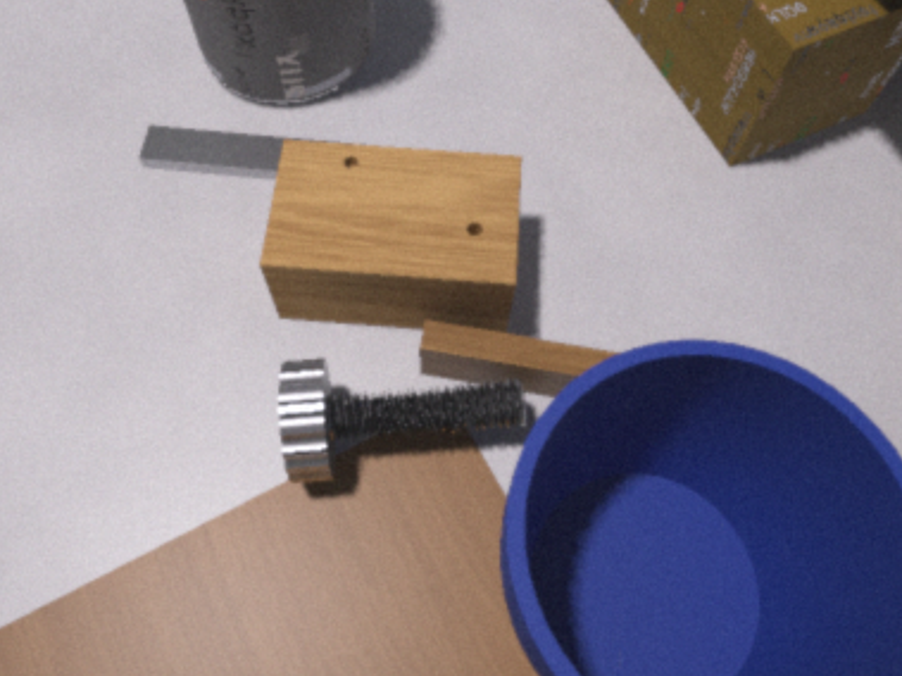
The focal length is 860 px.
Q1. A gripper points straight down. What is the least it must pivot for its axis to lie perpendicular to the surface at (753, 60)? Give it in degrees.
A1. 90

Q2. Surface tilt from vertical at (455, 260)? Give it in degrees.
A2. 90

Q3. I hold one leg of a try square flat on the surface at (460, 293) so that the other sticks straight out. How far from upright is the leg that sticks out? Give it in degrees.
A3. 90

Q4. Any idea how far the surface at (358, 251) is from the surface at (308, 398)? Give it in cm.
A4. 5

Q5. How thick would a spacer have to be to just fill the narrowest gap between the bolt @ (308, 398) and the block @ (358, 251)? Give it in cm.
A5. 2

